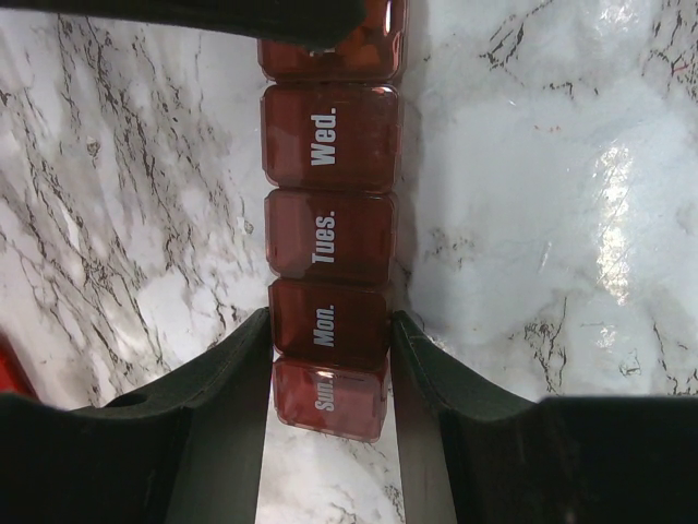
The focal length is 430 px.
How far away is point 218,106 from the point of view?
0.15 meters

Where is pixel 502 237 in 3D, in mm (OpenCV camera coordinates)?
(48, -9, 136)

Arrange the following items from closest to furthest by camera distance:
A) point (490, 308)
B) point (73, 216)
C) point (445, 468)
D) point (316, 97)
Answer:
1. point (445, 468)
2. point (316, 97)
3. point (490, 308)
4. point (73, 216)

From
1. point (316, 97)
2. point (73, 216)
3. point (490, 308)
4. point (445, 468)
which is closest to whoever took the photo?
point (445, 468)

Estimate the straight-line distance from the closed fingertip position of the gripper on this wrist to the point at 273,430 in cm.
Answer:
7.1

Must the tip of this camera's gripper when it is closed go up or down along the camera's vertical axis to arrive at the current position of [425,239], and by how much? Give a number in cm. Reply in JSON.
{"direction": "up", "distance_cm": 2.8}

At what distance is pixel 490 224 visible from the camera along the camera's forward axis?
0.444 ft

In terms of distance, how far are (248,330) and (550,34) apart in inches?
4.59

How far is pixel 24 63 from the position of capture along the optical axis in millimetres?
160

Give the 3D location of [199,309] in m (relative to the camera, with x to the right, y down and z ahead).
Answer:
(-0.063, 0.017, 0.176)

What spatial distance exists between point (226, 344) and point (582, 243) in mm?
108

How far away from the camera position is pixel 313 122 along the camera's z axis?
4.56 inches

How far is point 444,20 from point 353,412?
123 mm

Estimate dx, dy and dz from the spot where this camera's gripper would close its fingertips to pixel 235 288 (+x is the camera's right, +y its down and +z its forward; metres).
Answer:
(-0.040, -0.010, 0.019)

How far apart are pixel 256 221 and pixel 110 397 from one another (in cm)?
12.8

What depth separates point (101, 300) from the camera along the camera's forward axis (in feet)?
0.62

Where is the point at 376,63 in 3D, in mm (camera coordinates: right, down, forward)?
(6, -53, 111)

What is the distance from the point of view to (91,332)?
0.20 meters

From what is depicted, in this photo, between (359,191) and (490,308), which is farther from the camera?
(490,308)

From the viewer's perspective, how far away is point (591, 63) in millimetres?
115

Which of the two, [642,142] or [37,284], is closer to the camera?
[642,142]

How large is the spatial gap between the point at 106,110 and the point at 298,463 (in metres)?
0.16

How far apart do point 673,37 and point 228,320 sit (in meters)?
0.17

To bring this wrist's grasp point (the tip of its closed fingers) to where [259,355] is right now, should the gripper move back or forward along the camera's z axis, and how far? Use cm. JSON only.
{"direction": "back", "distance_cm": 3.0}

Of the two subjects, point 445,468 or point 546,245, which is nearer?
point 445,468

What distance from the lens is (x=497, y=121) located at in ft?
0.41

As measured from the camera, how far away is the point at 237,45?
138 millimetres
